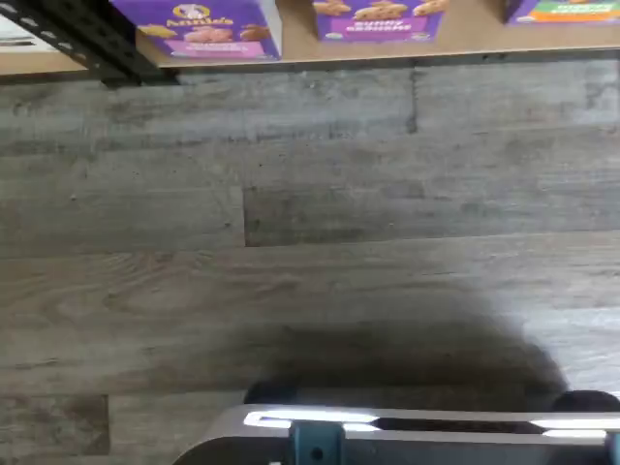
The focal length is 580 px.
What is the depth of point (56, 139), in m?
0.823
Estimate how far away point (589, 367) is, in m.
0.772
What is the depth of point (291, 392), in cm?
68.1
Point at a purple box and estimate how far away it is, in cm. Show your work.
Position in the image: (343, 19)
Endpoints: (317, 21), (440, 21)
Size in the image = 440 - 317 = 123 px
True size: about 13.6 cm
Depth = focal length * true size / size in the image = 580 * 13.6 / 123 = 64.1 cm
